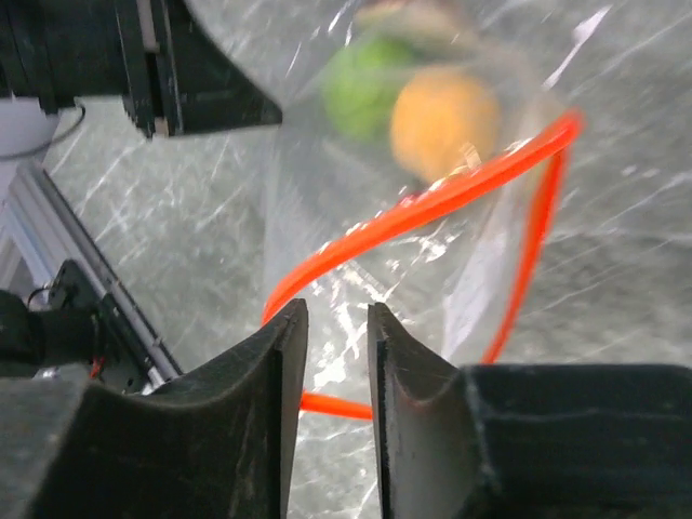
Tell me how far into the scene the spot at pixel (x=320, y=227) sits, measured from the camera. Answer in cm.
34.5 cm

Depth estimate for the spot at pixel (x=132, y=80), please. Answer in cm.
22.8 cm

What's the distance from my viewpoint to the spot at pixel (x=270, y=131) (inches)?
14.8 in

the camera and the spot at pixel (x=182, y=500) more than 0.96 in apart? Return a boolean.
true

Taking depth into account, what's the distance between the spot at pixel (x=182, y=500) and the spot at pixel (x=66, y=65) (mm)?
249 mm

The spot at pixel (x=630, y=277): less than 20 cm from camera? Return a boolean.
false

